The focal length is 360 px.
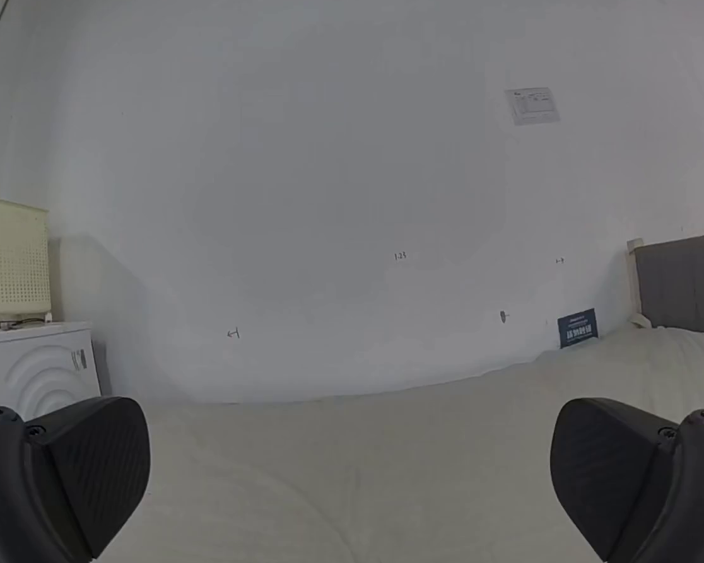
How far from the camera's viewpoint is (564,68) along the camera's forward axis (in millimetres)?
1230

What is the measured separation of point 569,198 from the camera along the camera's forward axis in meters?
1.235

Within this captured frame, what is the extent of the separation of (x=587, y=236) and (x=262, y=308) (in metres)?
1.291

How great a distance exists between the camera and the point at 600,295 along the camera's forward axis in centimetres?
122.9

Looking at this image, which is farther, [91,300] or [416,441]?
[91,300]

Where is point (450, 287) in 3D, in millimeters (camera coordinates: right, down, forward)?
(352, 26, 1261)

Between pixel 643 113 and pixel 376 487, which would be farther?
pixel 643 113

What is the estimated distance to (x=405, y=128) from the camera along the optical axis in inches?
49.93

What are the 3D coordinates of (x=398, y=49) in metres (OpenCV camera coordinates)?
(0.200, -0.953, 1.268)

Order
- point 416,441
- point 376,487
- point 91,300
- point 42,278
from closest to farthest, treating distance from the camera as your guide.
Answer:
point 376,487, point 416,441, point 42,278, point 91,300

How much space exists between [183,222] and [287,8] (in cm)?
108.2

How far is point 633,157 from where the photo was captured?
121.5 cm

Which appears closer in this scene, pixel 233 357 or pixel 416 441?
pixel 416 441

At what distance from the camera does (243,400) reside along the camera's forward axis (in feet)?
4.267

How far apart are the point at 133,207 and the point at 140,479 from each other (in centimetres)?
156.7

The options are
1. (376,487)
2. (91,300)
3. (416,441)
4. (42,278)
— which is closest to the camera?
(376,487)

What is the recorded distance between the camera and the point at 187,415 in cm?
107.7

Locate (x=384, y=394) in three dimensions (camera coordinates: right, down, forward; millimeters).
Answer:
(108, 379, 1172)

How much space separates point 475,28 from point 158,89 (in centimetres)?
148.1

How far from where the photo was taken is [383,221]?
50.12 inches

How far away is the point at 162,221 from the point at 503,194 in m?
1.354

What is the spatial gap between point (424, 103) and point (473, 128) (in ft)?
0.709

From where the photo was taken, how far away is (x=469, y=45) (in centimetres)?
125.3
